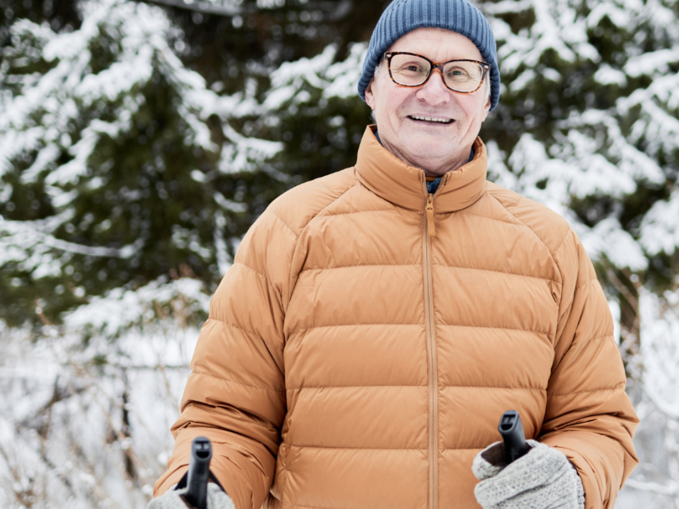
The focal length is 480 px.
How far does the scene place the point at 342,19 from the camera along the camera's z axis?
5606mm

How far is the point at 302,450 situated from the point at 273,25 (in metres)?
5.38

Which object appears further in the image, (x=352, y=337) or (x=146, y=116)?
(x=146, y=116)

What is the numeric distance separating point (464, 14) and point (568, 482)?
1.20 metres

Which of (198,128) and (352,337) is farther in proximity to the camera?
(198,128)

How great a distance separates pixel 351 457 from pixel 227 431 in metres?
0.31

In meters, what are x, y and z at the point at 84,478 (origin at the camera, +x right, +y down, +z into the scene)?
(-1.48, 1.31, 2.92)

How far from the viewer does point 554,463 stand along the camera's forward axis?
0.98m

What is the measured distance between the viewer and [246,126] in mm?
5252

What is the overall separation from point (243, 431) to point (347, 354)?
32 cm

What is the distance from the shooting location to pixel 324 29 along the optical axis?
18.6 feet

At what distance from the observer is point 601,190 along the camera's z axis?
13.9 ft

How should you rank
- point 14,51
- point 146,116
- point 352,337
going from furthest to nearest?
point 14,51 > point 146,116 > point 352,337

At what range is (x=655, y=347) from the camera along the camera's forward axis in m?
3.25

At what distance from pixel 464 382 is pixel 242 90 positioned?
5.00 metres

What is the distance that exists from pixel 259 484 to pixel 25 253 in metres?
4.51

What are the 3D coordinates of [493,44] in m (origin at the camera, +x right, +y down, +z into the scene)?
(0.46, -0.62, 1.39)

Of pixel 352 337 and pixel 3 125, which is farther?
pixel 3 125

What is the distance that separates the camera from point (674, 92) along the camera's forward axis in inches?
164

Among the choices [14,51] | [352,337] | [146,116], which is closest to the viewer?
[352,337]

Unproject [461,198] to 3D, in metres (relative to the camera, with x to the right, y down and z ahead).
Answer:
(0.33, -0.15, 1.28)

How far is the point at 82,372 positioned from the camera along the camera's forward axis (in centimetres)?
306

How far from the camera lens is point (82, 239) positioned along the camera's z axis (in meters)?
4.95
